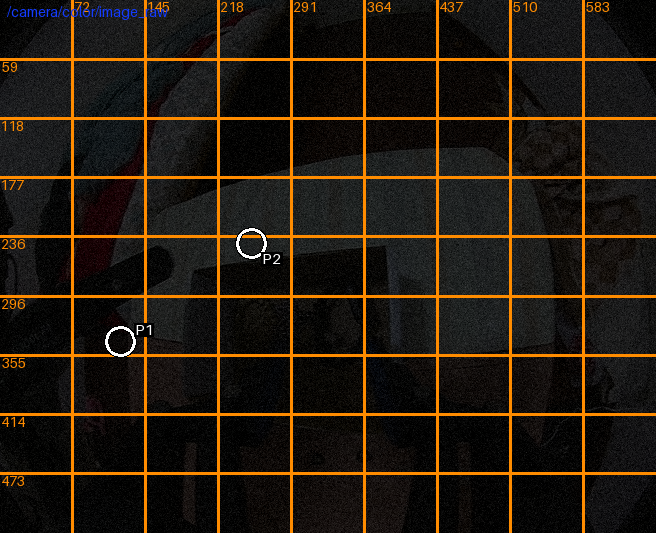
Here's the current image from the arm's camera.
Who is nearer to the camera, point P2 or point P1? point P2
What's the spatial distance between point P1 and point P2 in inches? 51.0 inches
